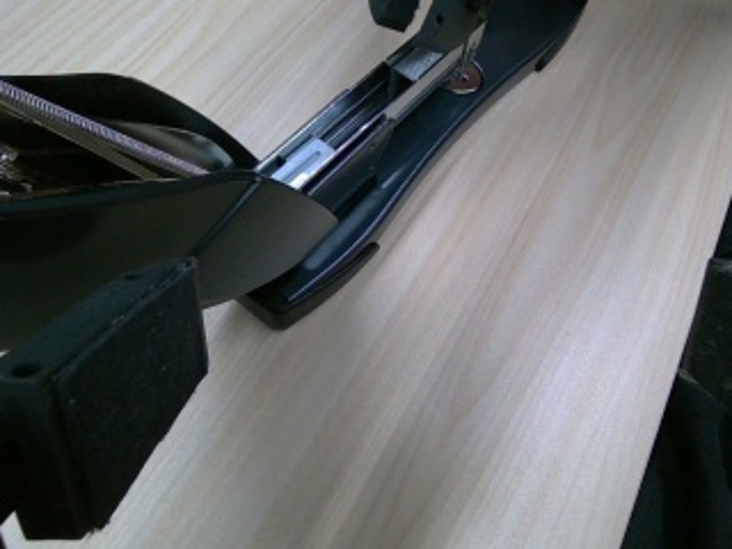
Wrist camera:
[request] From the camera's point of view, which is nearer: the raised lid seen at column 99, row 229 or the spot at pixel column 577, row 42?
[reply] The raised lid seen at column 99, row 229.
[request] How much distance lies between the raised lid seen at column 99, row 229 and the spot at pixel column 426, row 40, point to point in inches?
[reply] 5.2 inches.
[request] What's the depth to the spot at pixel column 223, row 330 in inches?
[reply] 7.4 inches.
